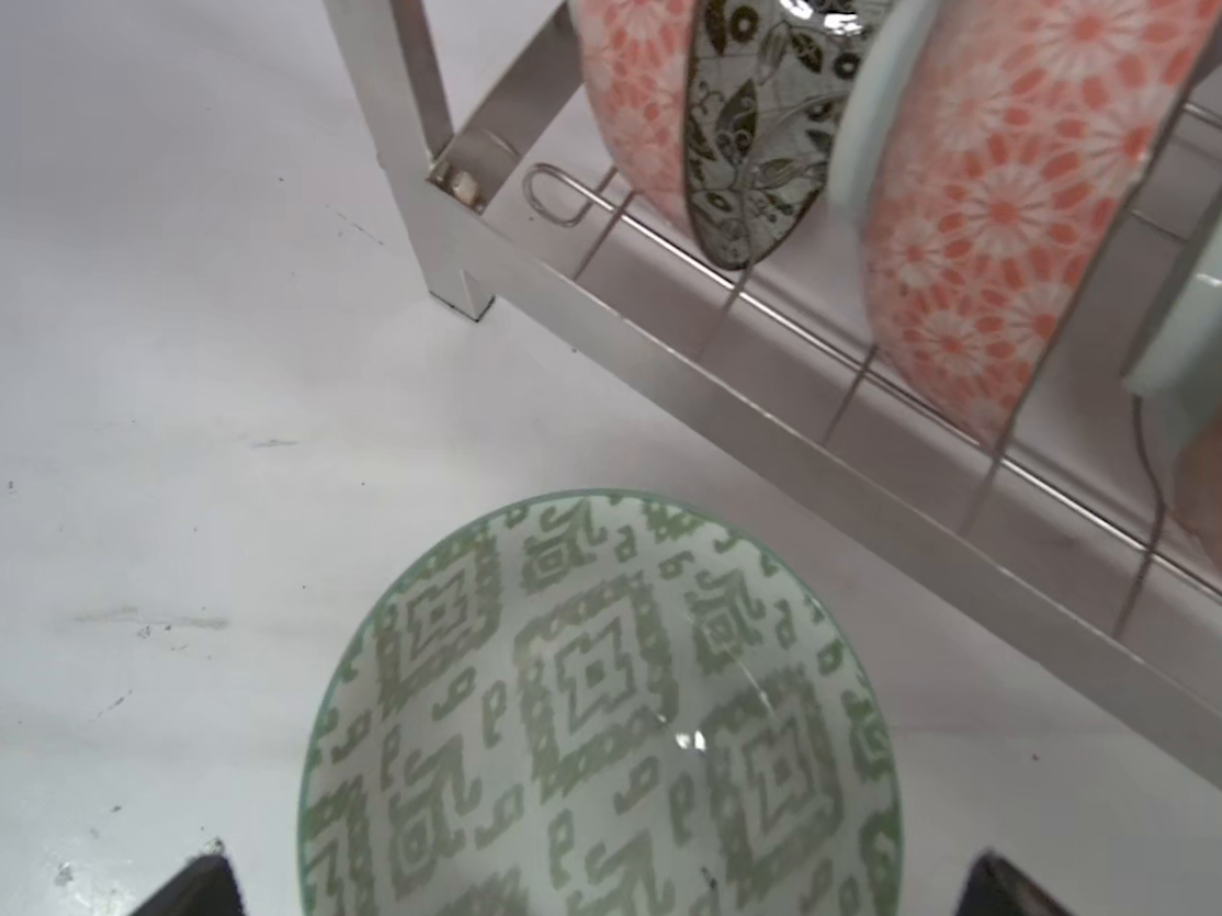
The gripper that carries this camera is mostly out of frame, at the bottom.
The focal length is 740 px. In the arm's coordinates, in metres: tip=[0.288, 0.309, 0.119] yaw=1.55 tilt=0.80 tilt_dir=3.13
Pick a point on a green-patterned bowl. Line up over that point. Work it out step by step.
Green-patterned bowl: pixel (600, 824)
Going straight down, the gripper lands at: (591, 819)
Error right in the picture ≈ 0.002 m
Error up in the picture ≈ -0.001 m
Picture right, in the arm's axes = (cos(yaw), sin(yaw)) = (cos(1.55), sin(1.55)) = (0.021, 1.000)
Picture up, in the arm's axes = (-sin(yaw), cos(yaw)) = (-1.000, 0.021)
Move = error right × picture right + error up × picture up = 0.002 × (0.021, 1.000) + (-0.001) × (-1.000, 0.021) = (0.001, 0.002) m
New position = tip + move = (0.288, 0.309) + (0.001, 0.002) = (0.289, 0.311) m
Distance to move = √(0.001² + 0.002²) = 0.002 m
Lined up before moving (within 0.02 m)? 0.002 < 0.02, so yes
